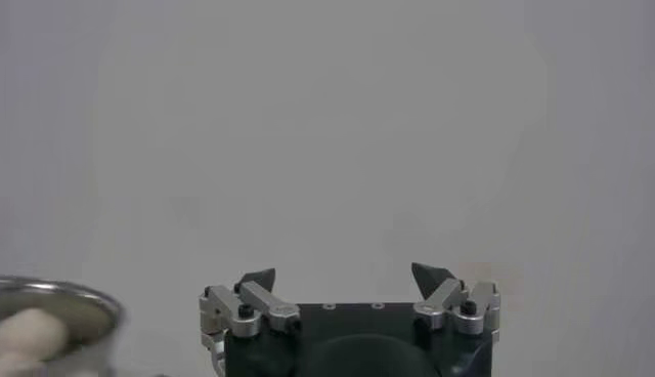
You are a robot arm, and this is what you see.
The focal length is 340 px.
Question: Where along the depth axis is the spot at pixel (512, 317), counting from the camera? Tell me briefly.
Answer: In this image, the depth of the spot at pixel (512, 317) is roughly 49.2 cm.

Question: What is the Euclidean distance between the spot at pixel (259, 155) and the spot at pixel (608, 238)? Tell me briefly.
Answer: The distance from the spot at pixel (259, 155) to the spot at pixel (608, 238) is 55.7 cm.

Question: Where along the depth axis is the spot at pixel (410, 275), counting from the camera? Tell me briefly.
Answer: From where the picture was taken, the spot at pixel (410, 275) is about 52.9 cm away.

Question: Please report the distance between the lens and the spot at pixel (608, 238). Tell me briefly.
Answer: The spot at pixel (608, 238) sits 47.1 cm from the camera.

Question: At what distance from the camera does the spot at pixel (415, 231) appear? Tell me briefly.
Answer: From where the picture was taken, the spot at pixel (415, 231) is about 53.4 cm away.

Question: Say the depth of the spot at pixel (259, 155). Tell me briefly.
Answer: The camera sees the spot at pixel (259, 155) at a depth of 61.4 cm.

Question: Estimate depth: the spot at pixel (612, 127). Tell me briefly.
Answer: Along the camera's viewing axis, the spot at pixel (612, 127) is 48.0 cm out.

